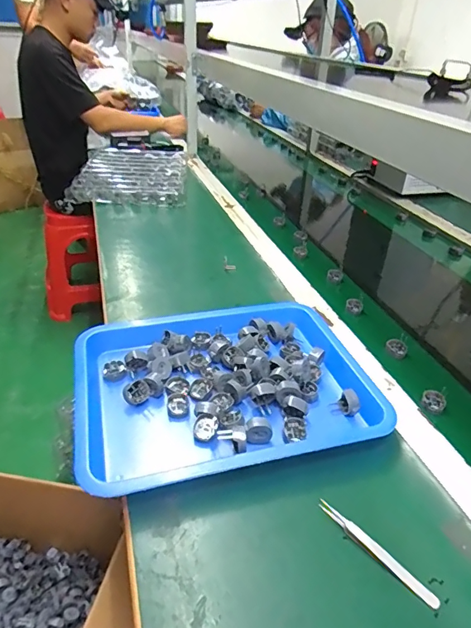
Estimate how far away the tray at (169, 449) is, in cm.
52.8
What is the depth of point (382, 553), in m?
0.375
